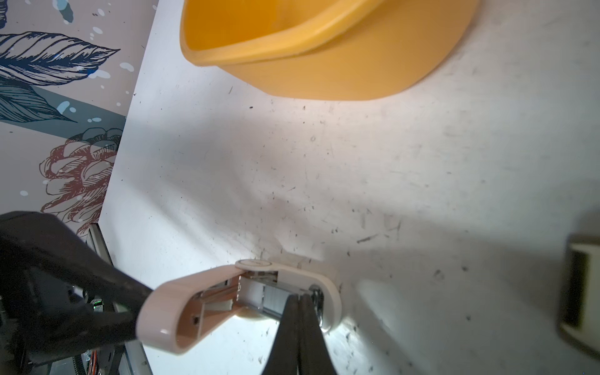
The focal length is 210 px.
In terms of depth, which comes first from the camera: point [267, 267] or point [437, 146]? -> Point [437, 146].
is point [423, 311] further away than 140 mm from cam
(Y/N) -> N.
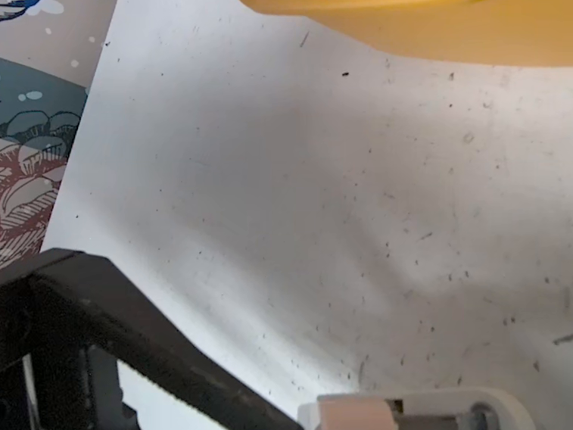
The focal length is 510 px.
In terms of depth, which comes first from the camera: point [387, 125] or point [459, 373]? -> Point [459, 373].
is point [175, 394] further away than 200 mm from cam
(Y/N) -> N.
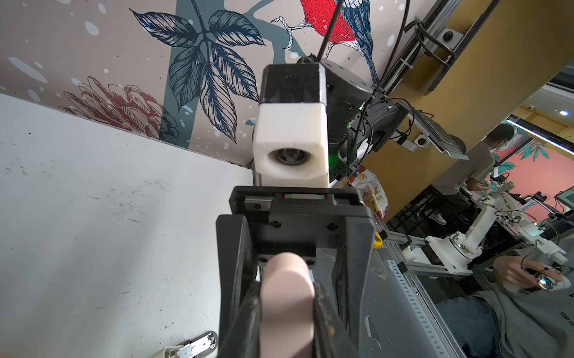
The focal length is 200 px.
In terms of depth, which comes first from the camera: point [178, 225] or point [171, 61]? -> Point [178, 225].
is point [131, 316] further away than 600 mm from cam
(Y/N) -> N.
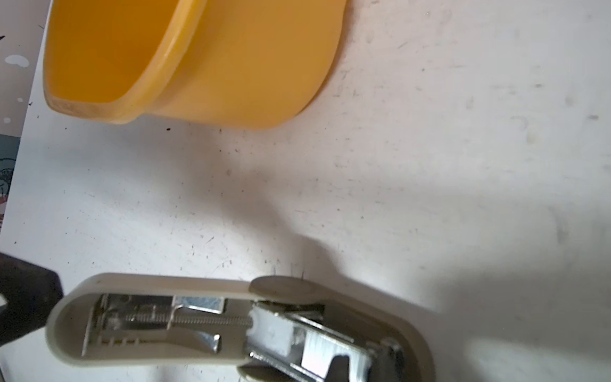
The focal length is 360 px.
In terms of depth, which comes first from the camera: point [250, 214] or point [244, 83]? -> Point [244, 83].
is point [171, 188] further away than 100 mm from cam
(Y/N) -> Y.
